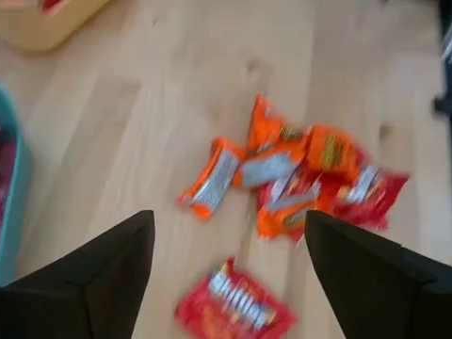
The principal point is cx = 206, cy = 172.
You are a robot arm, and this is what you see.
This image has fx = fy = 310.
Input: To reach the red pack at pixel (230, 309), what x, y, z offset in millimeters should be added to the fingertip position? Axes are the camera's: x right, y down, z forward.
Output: (10, 99, 153)
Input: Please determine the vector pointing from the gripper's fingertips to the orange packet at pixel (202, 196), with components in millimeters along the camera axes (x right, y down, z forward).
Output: (-14, 4, 180)
